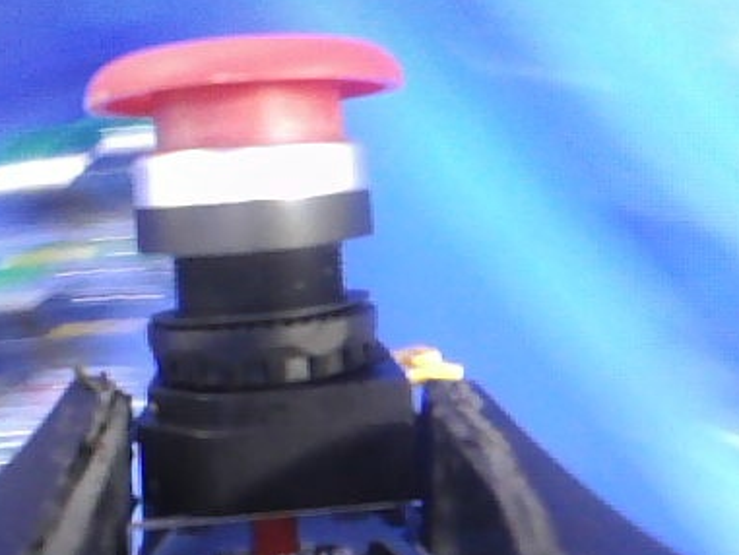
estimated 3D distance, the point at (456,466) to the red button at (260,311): 2.6 centimeters
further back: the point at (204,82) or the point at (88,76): The point at (88,76)
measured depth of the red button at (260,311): 10.4 centimeters
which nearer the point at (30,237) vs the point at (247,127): The point at (247,127)
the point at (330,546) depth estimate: 10.4 centimeters
